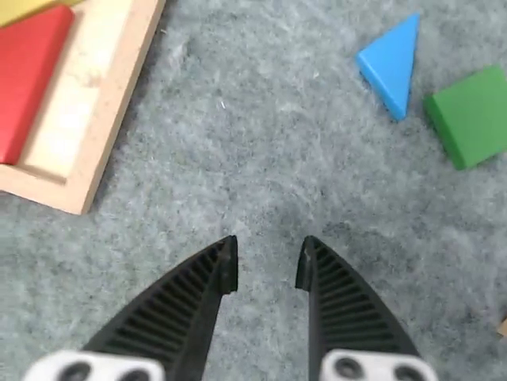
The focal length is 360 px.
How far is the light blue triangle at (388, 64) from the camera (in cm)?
15.4
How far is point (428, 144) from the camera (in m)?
0.164
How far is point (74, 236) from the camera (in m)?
0.154
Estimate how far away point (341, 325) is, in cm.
8.7
